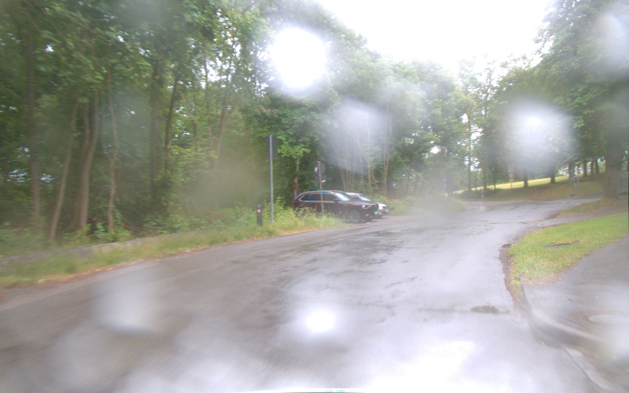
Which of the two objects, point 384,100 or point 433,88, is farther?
point 433,88

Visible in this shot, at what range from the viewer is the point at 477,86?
69963 mm

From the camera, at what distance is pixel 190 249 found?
13.4 meters

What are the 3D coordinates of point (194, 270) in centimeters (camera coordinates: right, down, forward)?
(-235, 137, 992)

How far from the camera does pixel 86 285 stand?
8.76 metres

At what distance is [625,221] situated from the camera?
16.4m

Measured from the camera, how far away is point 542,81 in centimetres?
2757

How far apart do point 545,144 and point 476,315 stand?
186 feet

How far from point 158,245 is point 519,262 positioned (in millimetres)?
8365

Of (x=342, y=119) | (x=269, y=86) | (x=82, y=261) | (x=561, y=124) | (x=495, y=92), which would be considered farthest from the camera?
(x=495, y=92)

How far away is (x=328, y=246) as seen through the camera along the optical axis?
13.8 metres

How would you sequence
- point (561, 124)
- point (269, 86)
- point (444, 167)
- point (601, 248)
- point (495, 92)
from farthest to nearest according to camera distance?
point (444, 167) → point (495, 92) → point (269, 86) → point (561, 124) → point (601, 248)

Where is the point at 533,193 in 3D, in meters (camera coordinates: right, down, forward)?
(24.41, 0.05, 60.26)

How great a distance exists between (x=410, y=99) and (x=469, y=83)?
1264 inches

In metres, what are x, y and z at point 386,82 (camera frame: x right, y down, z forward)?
(5.99, -9.49, 47.51)

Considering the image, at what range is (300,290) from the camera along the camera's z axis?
8.29 metres

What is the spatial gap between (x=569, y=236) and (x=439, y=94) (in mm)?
42780

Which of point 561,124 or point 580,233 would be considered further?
point 561,124

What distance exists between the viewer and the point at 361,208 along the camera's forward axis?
28315 millimetres

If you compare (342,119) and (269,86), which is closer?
(269,86)

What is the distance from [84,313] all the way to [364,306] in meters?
3.57

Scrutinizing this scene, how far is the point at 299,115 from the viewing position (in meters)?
42.1

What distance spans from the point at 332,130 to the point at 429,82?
11.5 meters
